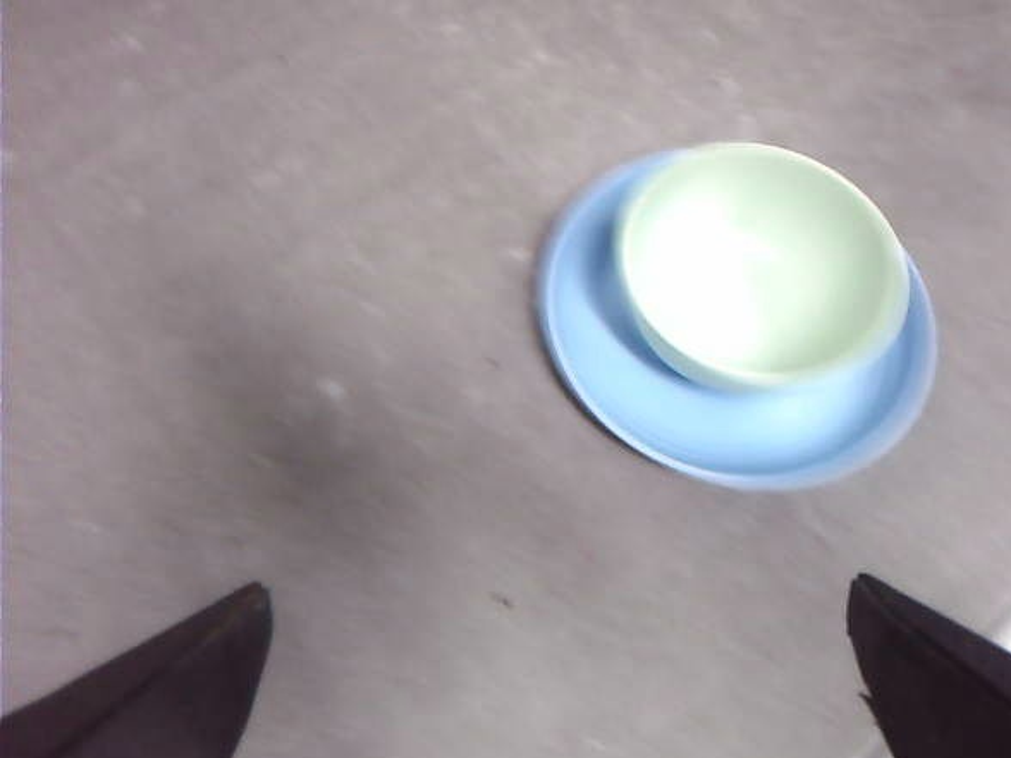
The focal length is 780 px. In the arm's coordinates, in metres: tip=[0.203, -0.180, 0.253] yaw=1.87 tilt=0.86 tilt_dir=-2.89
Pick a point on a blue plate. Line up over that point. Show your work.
Blue plate: at (808, 434)
Spot straight below the gripper: (535, 750)
Gap right in the picture ~ 0.133 m
Gap up in the picture ~ 0.144 m
Picture right, in the arm's axes = (cos(yaw), sin(yaw)) = (cos(1.87), sin(1.87)) = (-0.295, 0.956)
Picture up, in the arm's axes = (-sin(yaw), cos(yaw)) = (-0.956, -0.295)
Move = gap right * picture right + gap up * picture up = 0.133 * (-0.295, 0.956) + 0.144 * (-0.956, -0.295) = (-0.177, 0.085) m
Goal = tip + move = (0.203, -0.180) + (-0.177, 0.085) = (0.026, -0.095) m
Length of the move = sqrt((-0.177)**2 + 0.085**2) = 0.196 m
Lined up already (within 0.02 m)? 0.196 >= 0.02, so no
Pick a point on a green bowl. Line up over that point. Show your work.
Green bowl: at (762, 267)
Spot straight below the gripper: (535, 750)
Gap right in the picture ~ 0.120 m
Gap up in the picture ~ 0.242 m
Picture right, in the arm's axes = (cos(yaw), sin(yaw)) = (cos(1.87), sin(1.87)) = (-0.295, 0.956)
Picture up, in the arm's axes = (-sin(yaw), cos(yaw)) = (-0.956, -0.295)
Move = gap right * picture right + gap up * picture up = 0.120 * (-0.295, 0.956) + 0.242 * (-0.956, -0.295) = (-0.267, 0.043) m
Goal = tip + move = (0.203, -0.180) + (-0.267, 0.043) = (-0.064, -0.137) m
Length of the move = sqrt((-0.267)**2 + 0.043**2) = 0.270 m
Lined up already (within 0.02 m)? 0.270 >= 0.02, so no
